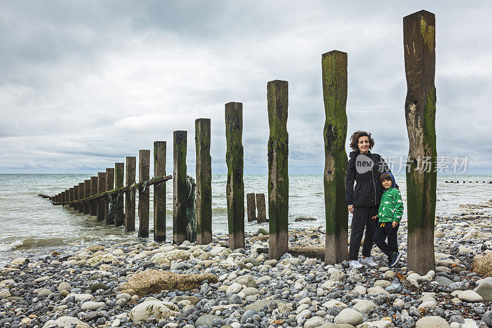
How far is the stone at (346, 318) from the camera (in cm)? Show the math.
Opposite edges: (335, 316), (363, 320)
True size: about 26.7 cm
Size in the image = sqrt((363 - 335)^2 + (320 - 316)^2) = 28 px
Focal length: about 340 px
Distance = focal length * true size / size in the image = 340 * 26.7 / 28 = 324.2 cm
